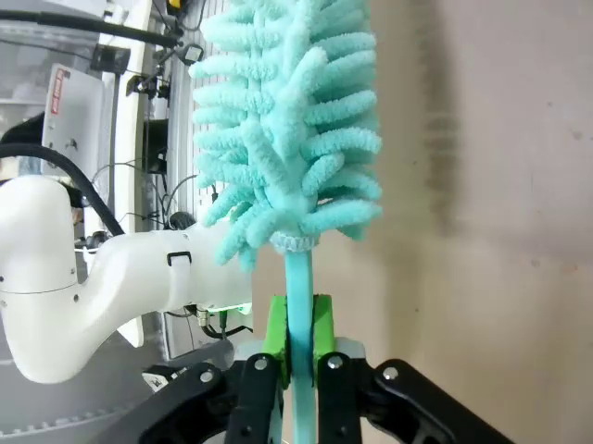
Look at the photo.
I want to know how far pixel (15, 296) is from the camera. Report lengths in centimetres. A rough figure will do. Return JSON. Answer: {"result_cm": 26}
Work out whether pixel (440, 277) or pixel (253, 32) is the more distant one. Return JSON. Answer: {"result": "pixel (440, 277)"}
How far is pixel (392, 319) from where the picture was taken (centimetres)? A rough figure will do. Return JSON. Answer: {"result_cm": 24}
Which of these two is further from the camera: pixel (83, 85), pixel (188, 179)? Return JSON. Answer: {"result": "pixel (83, 85)"}
Distance, pixel (133, 157) to pixel (392, 319) (centimetres)? A rough figure will do. Return JSON. Answer: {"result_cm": 70}
What's the distance to pixel (133, 157) from the camera position (centimetres)? A rough figure will do. Return JSON. Answer: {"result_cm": 72}
Can you measure pixel (253, 32) to pixel (83, 85) (centimetres)? A rough figure will do. Return JSON. Answer: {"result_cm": 107}
